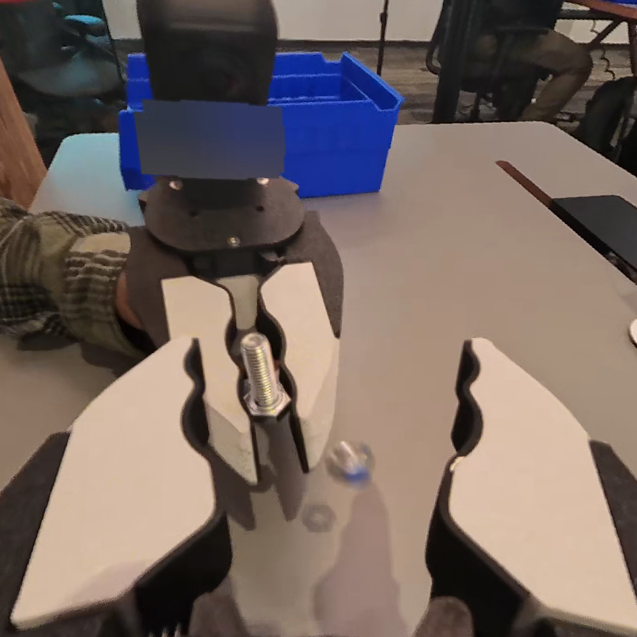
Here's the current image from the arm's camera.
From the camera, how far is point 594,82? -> 160.3 in, roughly.
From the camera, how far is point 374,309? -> 15.2 in, roughly.
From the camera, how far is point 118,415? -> 3.6 in, roughly.
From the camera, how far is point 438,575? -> 2.8 in, roughly.
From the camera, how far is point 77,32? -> 92.5 in, roughly.
